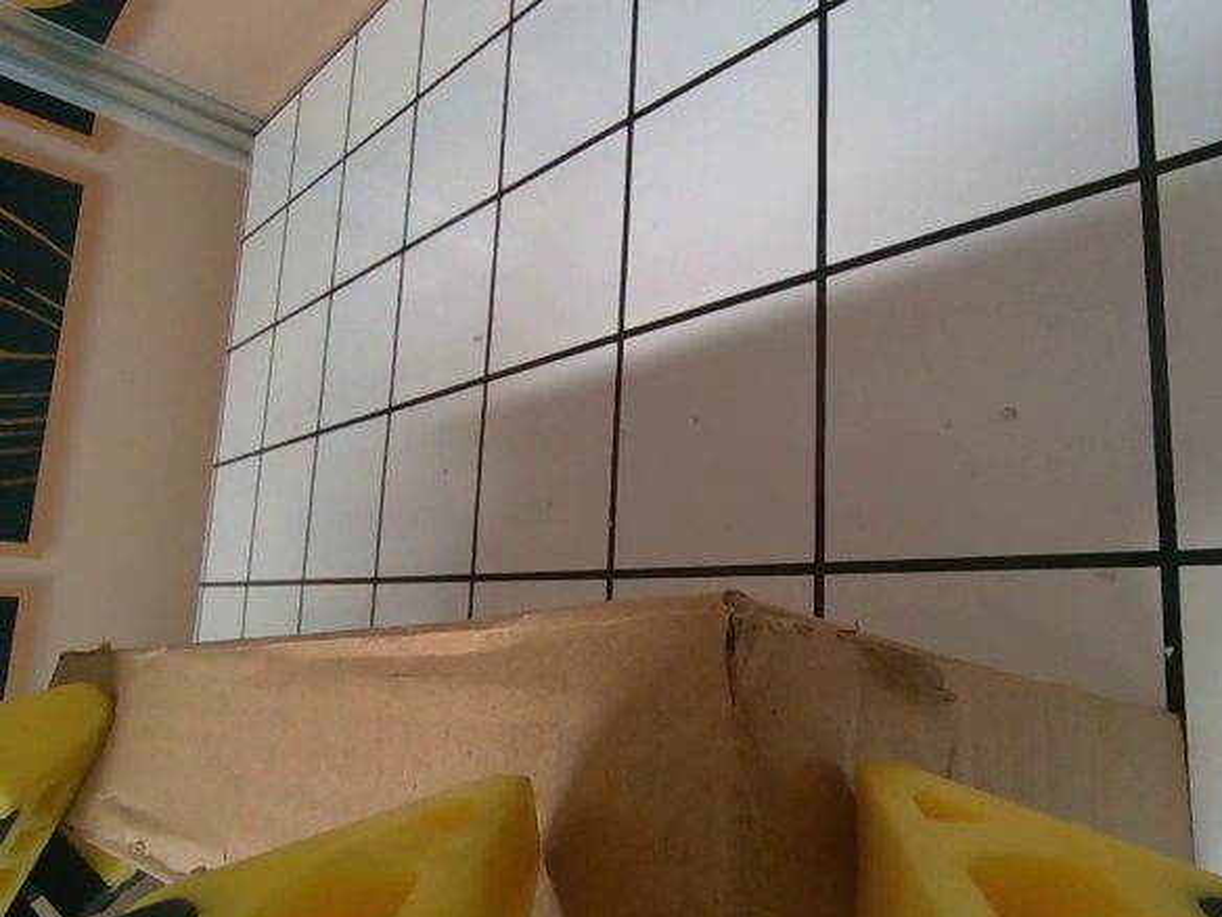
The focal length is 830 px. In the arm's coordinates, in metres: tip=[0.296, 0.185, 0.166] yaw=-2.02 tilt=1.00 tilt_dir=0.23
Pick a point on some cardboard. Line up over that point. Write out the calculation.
Cardboard: pixel (317, 714)
Where the gripper would land: (687, 816)
Offset right in the picture ≈ -0.079 m
Offset up in the picture ≈ 0.013 m
Picture right, in the arm's axes = (cos(yaw), sin(yaw)) = (cos(-2.02), sin(-2.02)) = (-0.434, -0.901)
Picture up, in the arm's axes = (-sin(yaw), cos(yaw)) = (0.901, -0.434)
Move = offset right · picture right + offset up · picture up = -0.079 · (-0.434, -0.901) + 0.013 · (0.901, -0.434) = (0.046, 0.066) m
New position = tip + move = (0.296, 0.185) + (0.046, 0.066) = (0.342, 0.251) m
Length of the move = √(0.046² + 0.066²) = 0.080 m
Already lined up (within 0.02 m)? 0.080 ≥ 0.02, so no
